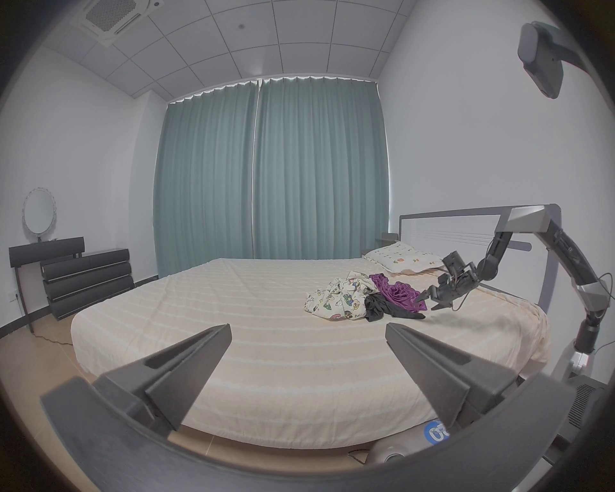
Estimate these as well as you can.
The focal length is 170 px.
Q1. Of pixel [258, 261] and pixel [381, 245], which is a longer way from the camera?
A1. Pixel [381, 245].

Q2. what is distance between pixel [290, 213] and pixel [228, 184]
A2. 0.88 m.

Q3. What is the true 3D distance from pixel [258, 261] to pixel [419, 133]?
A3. 1.94 m.

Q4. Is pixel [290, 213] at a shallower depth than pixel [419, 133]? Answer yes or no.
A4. No.

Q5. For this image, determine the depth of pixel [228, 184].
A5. 1.91 m.

